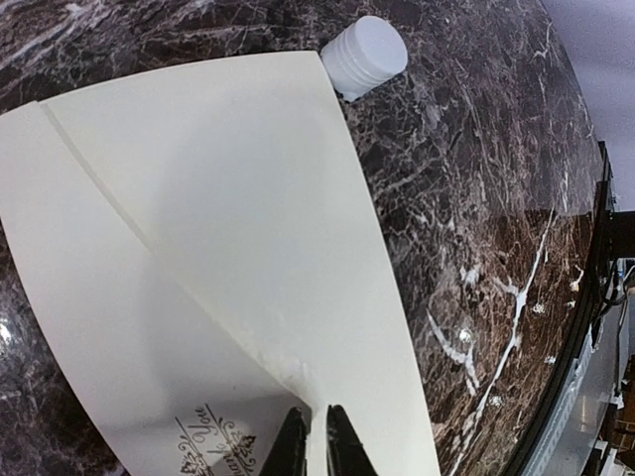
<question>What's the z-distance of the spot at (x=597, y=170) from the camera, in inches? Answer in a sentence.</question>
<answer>The estimated depth of the spot at (x=597, y=170) from the camera is 14.2 inches.</answer>
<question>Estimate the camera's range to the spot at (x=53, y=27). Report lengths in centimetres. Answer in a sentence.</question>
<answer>From the viewpoint of this photo, the spot at (x=53, y=27) is 6.6 centimetres away.</answer>
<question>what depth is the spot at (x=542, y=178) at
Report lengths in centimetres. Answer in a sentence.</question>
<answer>Along the camera's viewing axis, the spot at (x=542, y=178) is 21.6 centimetres out.</answer>
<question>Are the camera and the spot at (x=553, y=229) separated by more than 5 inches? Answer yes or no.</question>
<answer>Yes</answer>
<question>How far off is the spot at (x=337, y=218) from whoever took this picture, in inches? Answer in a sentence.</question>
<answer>In camera coordinates, the spot at (x=337, y=218) has a depth of 4.4 inches.</answer>
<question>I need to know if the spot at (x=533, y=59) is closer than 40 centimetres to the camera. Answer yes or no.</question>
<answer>Yes</answer>
